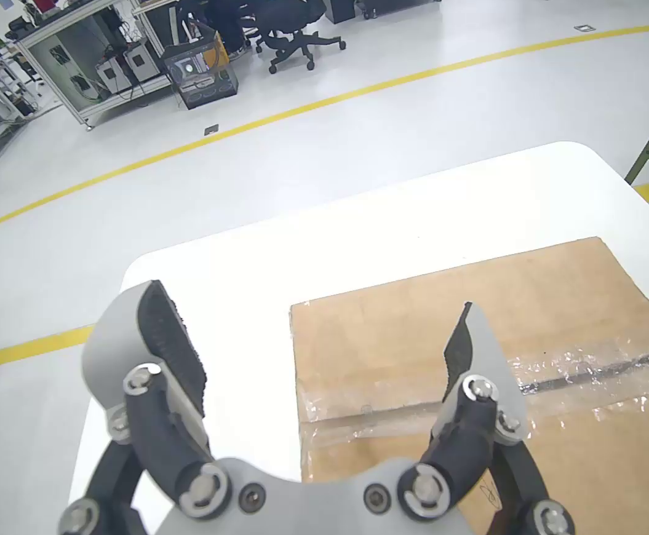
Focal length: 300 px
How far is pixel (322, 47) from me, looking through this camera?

2.8m

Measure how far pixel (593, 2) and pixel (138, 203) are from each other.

4.2m

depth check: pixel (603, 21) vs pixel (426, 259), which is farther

Pixel (603, 21)

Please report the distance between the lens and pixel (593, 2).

2.5m

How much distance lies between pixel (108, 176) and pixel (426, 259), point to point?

2.7m

